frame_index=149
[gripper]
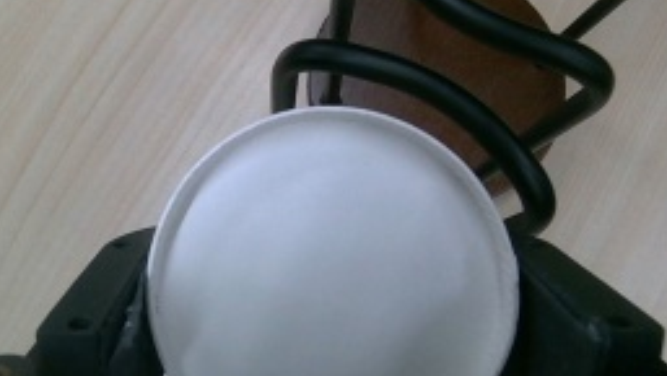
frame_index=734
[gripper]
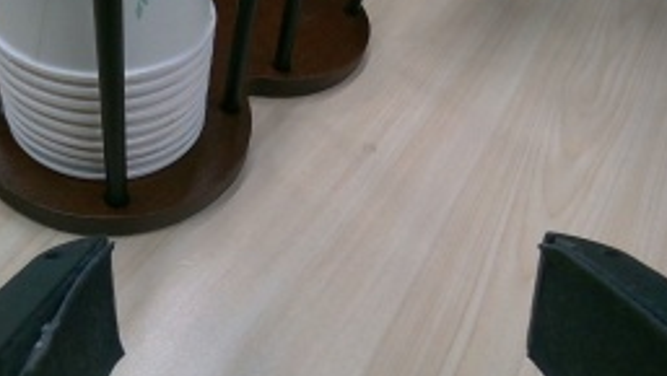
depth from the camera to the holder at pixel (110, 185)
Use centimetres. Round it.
18
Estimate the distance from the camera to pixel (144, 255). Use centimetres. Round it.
19
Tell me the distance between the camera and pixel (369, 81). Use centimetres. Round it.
28
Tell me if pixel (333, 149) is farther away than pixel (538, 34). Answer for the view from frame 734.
Nope.
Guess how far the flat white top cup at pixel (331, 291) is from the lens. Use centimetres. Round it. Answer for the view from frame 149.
8
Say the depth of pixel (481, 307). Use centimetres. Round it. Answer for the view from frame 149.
8
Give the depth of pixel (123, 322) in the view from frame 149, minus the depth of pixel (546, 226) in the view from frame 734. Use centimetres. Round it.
-17
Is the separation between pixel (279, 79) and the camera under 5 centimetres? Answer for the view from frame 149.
Nope.
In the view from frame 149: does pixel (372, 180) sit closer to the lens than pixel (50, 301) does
Yep.
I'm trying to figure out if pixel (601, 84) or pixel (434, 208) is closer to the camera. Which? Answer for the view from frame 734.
pixel (434, 208)
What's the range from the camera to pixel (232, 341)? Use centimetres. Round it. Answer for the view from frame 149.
8
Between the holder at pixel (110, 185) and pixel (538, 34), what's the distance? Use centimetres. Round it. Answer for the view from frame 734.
27
